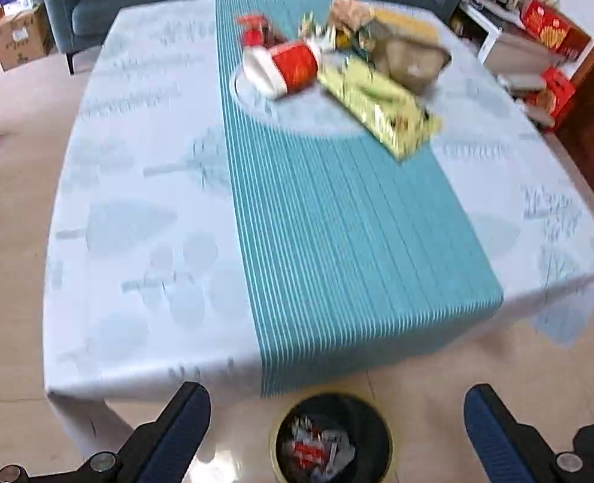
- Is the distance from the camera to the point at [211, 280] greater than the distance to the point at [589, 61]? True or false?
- False.
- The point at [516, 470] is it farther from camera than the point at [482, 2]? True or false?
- False.
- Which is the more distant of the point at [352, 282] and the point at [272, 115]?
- The point at [272, 115].
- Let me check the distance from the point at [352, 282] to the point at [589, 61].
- 236.8cm.
